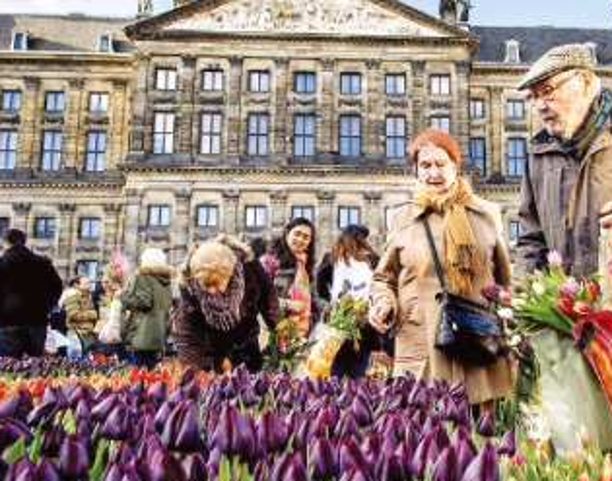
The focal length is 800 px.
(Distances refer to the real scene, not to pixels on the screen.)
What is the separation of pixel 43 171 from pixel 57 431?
4082 cm

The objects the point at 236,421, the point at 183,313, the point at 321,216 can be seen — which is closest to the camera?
the point at 236,421

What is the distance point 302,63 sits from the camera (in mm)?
38997

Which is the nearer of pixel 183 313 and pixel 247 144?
pixel 183 313

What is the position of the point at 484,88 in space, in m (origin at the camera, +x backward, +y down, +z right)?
(-42.56, -8.14, 9.48)

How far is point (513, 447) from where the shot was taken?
2.49 meters

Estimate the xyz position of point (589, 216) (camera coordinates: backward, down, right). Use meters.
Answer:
(-4.19, -0.13, 1.46)

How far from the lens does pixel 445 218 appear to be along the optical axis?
502cm

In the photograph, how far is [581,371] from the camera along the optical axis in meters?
3.66

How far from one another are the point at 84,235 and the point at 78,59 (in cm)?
946

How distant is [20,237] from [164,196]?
27.8 metres

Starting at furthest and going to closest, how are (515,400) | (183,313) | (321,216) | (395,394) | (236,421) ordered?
(321,216) → (183,313) → (515,400) → (395,394) → (236,421)

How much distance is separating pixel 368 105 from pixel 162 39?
34.9ft

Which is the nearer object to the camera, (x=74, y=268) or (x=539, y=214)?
(x=539, y=214)

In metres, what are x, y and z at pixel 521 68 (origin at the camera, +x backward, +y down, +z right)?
(-42.23, -9.10, 11.35)

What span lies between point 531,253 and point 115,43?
41.9 meters

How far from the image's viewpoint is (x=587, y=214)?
4194 mm

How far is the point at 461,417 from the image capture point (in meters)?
3.06

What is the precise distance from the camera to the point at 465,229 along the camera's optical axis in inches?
196

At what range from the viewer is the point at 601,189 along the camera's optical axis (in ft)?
13.6

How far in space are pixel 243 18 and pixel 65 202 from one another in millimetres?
13046

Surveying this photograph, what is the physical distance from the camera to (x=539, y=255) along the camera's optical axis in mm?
4542

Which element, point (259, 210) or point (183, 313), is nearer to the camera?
point (183, 313)
